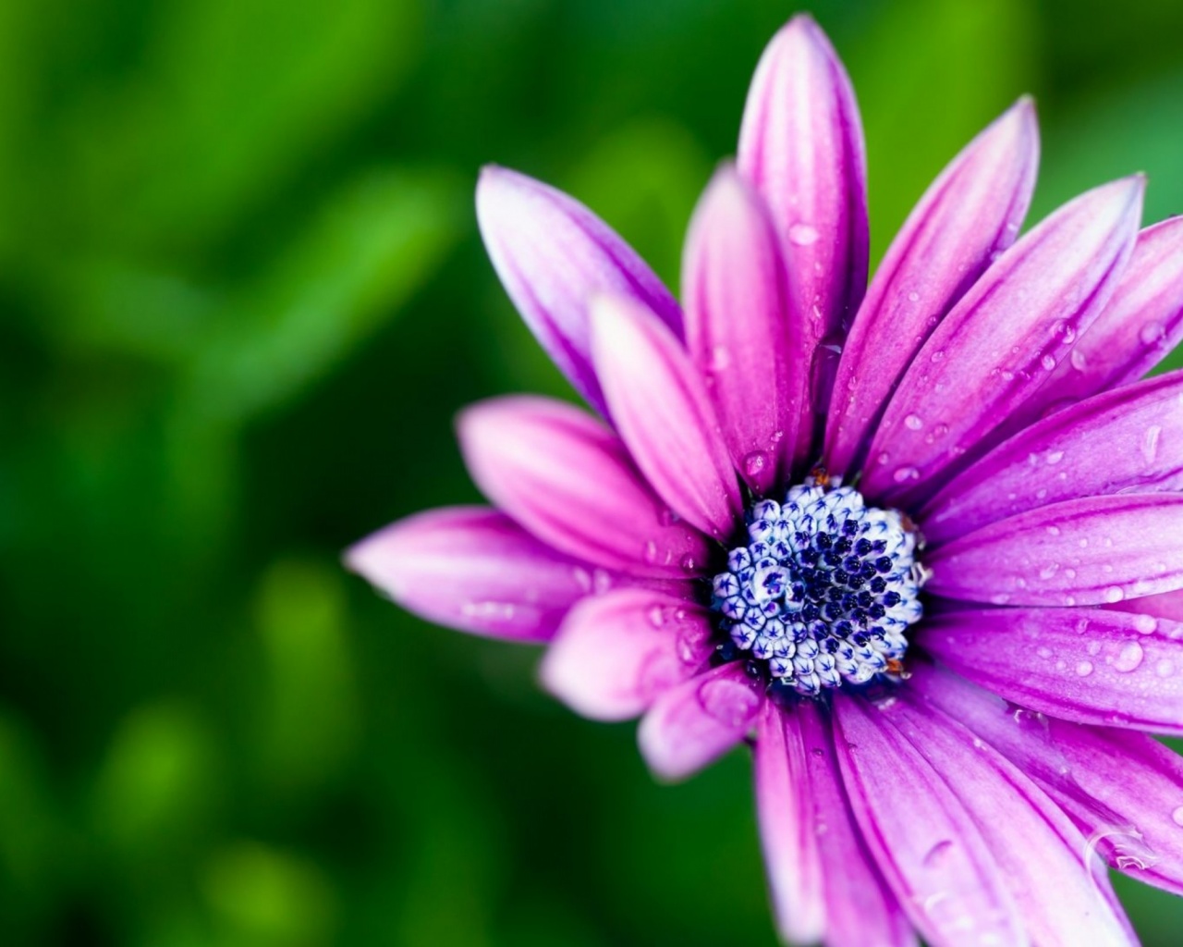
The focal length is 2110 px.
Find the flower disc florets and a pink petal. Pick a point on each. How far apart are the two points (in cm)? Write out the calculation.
Flower disc florets: at (821, 590), depth ≈ 13.5 cm
Pink petal: at (810, 190), depth ≈ 11.9 cm
Offset across the image ≈ 2.4 cm
Depth offset = 13.5 − 11.9 = 1.6 cm
Straight-line distance = √(offset across the image² + depth offset²) = √(2.4² + 1.6²) = 2.9 cm
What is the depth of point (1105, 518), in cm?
12.2
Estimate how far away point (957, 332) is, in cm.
12.2
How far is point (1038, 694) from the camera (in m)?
0.123
